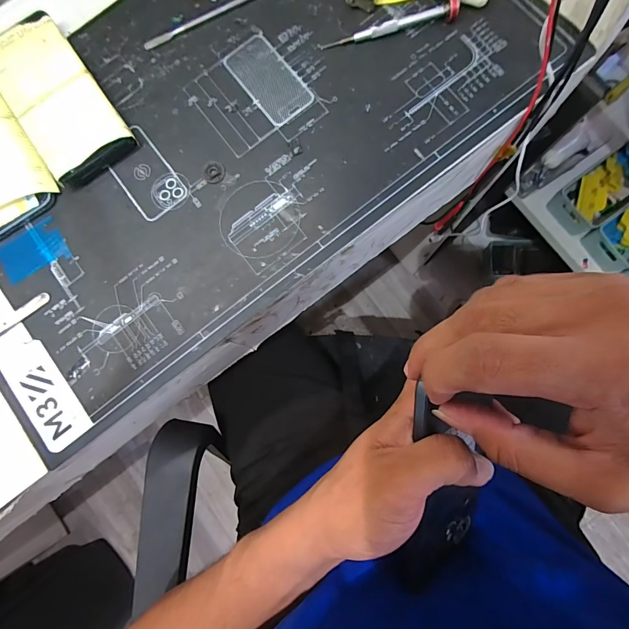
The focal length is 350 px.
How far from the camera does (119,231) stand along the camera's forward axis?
321 millimetres

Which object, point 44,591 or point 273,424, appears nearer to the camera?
point 273,424

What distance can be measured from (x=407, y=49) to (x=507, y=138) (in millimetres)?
126

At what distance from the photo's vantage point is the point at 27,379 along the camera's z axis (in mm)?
304

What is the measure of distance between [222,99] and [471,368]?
33.2 centimetres

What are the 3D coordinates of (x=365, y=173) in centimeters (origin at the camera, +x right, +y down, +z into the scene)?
(4.5, -12.4, 31.4)

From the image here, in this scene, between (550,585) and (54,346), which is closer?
(550,585)

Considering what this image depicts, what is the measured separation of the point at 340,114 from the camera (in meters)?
0.323

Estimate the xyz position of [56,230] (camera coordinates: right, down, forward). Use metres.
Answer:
(-0.238, -0.076, 0.326)

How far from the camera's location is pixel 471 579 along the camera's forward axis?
0.219 metres

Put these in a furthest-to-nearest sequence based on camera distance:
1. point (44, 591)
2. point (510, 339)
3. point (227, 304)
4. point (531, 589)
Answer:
point (44, 591) > point (227, 304) > point (531, 589) > point (510, 339)

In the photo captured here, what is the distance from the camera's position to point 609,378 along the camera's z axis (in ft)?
0.381

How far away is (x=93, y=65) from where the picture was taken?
345mm

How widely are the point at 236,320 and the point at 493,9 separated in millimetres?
360

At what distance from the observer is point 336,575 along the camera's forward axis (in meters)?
0.229

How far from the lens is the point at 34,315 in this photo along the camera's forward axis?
31.2 centimetres

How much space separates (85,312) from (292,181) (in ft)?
0.718

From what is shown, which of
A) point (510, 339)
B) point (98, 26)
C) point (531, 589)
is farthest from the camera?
point (98, 26)

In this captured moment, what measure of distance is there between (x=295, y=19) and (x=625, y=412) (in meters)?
0.397

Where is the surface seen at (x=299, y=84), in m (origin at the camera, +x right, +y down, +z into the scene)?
(-0.014, -0.211, 0.329)

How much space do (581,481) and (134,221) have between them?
1.173 ft

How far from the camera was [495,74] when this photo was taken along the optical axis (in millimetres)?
317

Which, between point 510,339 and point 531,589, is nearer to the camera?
point 510,339
